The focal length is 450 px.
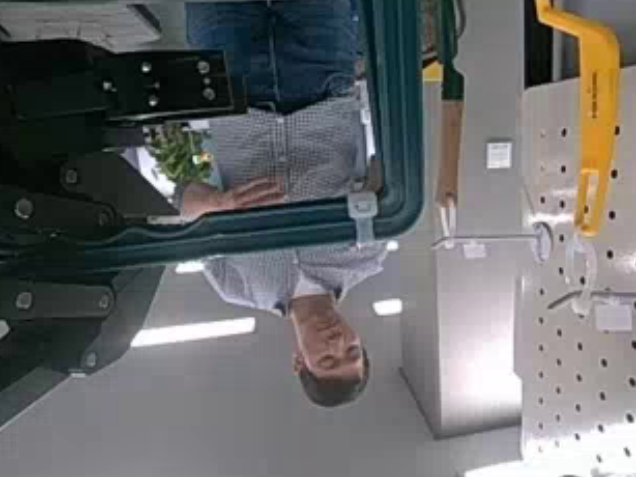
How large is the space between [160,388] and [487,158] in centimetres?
263.7

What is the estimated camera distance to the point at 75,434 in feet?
9.69

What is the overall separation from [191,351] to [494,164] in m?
2.59

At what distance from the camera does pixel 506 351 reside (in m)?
2.45

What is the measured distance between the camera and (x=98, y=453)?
281.9 cm

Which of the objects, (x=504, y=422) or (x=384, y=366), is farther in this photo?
(x=384, y=366)

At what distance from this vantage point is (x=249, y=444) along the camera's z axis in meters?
2.74

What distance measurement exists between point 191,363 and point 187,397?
31.9 centimetres

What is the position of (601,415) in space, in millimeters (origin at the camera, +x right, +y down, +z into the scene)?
(225, 141, 331)

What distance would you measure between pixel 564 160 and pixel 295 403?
2.92 m

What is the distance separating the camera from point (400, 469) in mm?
2454

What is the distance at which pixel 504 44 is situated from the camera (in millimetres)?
2080

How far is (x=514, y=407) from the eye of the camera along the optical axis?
100.31 inches

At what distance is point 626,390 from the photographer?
0.30 metres

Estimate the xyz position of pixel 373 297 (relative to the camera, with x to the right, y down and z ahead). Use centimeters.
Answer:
(50.6, 53.0, 398.1)

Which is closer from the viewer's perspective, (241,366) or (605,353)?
(605,353)

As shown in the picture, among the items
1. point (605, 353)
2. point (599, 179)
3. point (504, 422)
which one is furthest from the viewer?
point (504, 422)

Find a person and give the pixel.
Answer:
(303,171)
